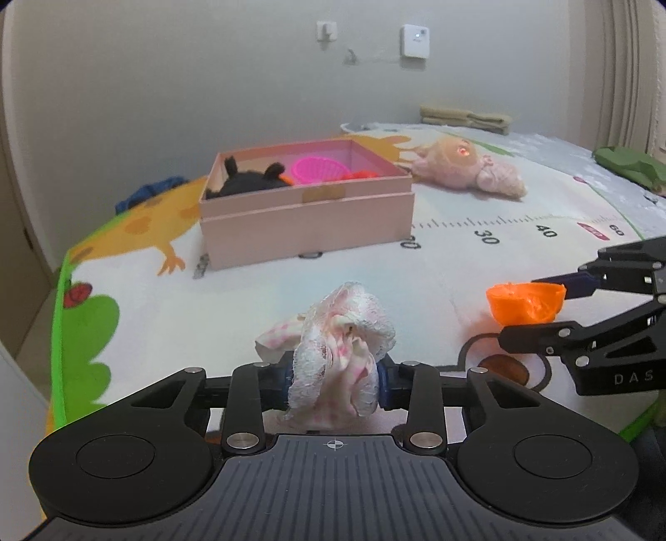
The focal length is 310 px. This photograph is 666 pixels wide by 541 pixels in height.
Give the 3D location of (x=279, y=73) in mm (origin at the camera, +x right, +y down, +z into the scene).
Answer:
(-215, -792, 1029)

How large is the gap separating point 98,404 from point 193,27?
1289 millimetres

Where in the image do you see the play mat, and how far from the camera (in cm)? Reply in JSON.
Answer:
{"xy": [258, 291], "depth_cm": 25.0}

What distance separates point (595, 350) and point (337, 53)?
131.5 centimetres

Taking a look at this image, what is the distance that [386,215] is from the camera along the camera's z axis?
11.28 inches

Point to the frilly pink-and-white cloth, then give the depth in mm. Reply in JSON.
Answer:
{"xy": [341, 348], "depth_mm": 113}

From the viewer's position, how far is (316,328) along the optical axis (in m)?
0.12

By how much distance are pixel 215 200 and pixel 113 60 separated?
1228 mm

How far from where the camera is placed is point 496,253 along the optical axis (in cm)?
29.0

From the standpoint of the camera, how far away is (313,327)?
12.0 centimetres

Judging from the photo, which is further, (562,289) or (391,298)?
(391,298)

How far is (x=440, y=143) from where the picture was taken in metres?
0.42

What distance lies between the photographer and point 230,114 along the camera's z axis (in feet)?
3.52

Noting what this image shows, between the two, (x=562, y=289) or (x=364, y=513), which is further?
(x=562, y=289)

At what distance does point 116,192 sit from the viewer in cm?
108.5

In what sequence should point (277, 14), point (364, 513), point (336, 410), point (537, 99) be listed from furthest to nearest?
point (537, 99)
point (277, 14)
point (336, 410)
point (364, 513)

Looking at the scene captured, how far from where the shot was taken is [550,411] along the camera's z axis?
0.06 meters

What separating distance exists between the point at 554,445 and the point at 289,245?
256 mm

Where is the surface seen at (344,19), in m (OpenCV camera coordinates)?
(0.038, -1.031, 0.945)

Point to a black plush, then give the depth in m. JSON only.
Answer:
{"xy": [246, 183], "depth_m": 0.273}
